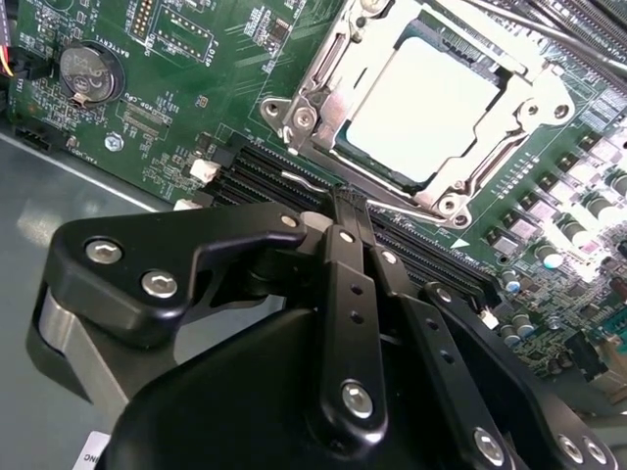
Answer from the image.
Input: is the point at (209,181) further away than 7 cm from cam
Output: Yep
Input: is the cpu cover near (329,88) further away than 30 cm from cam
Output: Nope
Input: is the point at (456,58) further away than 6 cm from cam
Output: Yep
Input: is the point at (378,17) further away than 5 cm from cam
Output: Yep
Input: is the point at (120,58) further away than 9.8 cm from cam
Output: Yep
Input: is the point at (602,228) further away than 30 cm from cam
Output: Nope
